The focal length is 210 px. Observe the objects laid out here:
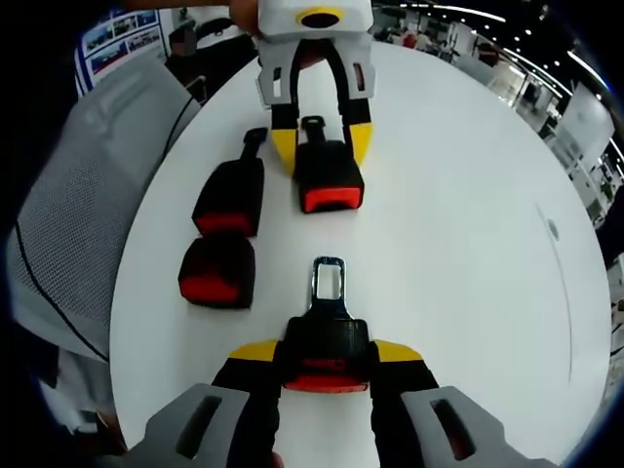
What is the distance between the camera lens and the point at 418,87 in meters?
0.358

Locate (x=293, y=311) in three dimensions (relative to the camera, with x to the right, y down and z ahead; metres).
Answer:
(-0.017, 0.049, 0.140)

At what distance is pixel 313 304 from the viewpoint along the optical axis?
13.6 cm

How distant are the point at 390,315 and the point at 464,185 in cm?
18.5

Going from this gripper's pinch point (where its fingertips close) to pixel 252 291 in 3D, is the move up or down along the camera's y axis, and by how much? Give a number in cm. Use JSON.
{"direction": "up", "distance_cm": 2.9}

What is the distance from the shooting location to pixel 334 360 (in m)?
0.100

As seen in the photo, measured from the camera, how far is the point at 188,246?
0.162 m

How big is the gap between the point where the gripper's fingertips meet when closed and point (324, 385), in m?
0.036

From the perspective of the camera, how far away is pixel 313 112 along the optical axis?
260 millimetres

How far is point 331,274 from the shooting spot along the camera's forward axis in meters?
0.152

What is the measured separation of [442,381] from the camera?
0.110 metres

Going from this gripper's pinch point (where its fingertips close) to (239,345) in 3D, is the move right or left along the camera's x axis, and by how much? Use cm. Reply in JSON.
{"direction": "left", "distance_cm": 6.0}

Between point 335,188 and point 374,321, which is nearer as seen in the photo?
point 374,321

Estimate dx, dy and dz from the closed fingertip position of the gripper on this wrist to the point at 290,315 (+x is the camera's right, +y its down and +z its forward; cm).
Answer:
(-2.4, -1.0, 1.3)

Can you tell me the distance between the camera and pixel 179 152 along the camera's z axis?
229mm

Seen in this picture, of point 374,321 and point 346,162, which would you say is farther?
point 346,162

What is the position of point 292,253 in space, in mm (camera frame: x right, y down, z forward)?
(-19, 9, 160)

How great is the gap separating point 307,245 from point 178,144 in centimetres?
26.6

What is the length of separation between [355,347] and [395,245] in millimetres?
92

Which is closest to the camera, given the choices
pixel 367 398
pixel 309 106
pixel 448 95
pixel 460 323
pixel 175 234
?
pixel 367 398

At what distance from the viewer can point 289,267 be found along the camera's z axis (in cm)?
15.5

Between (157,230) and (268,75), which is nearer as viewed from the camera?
(268,75)

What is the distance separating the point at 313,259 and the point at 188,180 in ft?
0.576

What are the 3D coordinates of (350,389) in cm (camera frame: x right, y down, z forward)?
(1.9, 8.5, 9.6)

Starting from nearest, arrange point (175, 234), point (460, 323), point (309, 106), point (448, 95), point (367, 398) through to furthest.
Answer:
point (367, 398) < point (460, 323) < point (175, 234) < point (309, 106) < point (448, 95)

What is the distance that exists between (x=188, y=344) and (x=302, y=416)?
3.96 inches

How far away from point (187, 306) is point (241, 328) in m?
0.051
